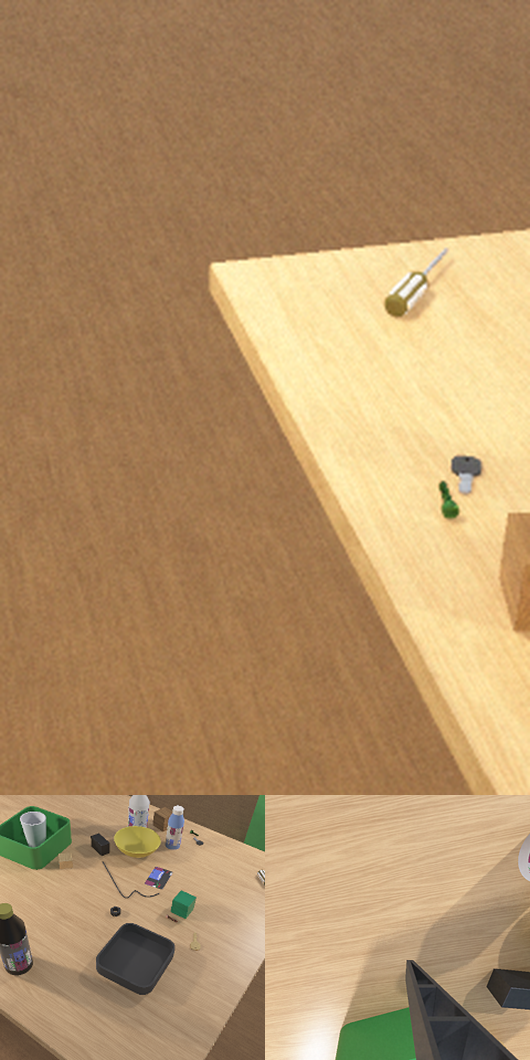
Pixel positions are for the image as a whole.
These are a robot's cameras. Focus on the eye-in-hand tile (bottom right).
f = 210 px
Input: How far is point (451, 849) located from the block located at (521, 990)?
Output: About 17.2 centimeters, straight-line.
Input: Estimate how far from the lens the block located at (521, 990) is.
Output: That's 24.7 centimeters.
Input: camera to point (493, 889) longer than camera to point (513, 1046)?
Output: No
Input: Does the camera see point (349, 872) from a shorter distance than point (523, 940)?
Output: Yes
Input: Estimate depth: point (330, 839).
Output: Around 19.9 centimeters.
